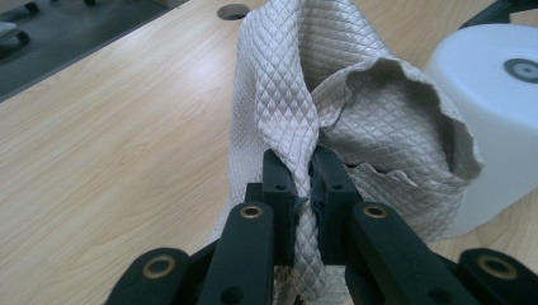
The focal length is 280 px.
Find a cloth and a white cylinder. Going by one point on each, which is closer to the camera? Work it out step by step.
Cloth: at (298, 95), depth: about 9.7 cm
White cylinder: at (501, 120), depth: about 12.0 cm
Comparison: 9.7 < 12.0
Closer to the camera: cloth
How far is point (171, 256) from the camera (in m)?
0.061
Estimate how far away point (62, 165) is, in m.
0.259
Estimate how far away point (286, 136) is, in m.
0.095
